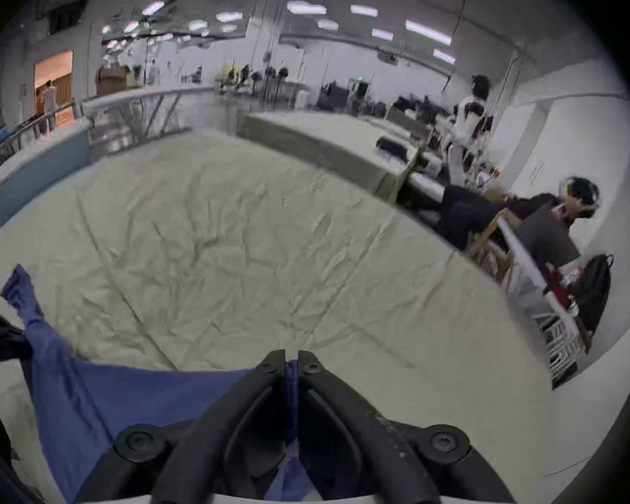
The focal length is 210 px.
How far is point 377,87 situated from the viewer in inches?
219.98

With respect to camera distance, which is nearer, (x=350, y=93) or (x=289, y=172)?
(x=289, y=172)

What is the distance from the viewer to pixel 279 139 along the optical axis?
1230mm

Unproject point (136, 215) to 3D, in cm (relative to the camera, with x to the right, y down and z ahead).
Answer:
(-41.1, -9.1, 37.2)

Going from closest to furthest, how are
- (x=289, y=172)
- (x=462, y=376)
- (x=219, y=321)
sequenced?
(x=219, y=321), (x=462, y=376), (x=289, y=172)

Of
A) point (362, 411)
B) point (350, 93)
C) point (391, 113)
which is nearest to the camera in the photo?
point (362, 411)

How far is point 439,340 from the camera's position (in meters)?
0.38

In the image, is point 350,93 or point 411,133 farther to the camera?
point 350,93

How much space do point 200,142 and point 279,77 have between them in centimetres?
621.7

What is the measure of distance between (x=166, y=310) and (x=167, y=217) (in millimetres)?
234

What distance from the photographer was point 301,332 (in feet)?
1.04

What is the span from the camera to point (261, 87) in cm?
534.9

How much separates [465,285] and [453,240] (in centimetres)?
73.8

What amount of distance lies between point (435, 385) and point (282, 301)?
12.89 inches

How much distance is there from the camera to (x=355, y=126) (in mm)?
1906

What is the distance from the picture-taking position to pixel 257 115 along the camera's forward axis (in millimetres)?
1263

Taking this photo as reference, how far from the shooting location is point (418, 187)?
1717 millimetres

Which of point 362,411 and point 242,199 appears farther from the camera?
point 242,199

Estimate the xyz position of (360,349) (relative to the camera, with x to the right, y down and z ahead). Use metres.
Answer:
(0.078, 0.160, 0.322)

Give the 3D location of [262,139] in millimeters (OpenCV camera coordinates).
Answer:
(-338, -767, 1275)

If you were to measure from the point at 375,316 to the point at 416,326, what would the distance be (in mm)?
101

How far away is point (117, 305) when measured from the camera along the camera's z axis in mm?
237

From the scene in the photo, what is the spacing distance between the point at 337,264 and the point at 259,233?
0.585ft
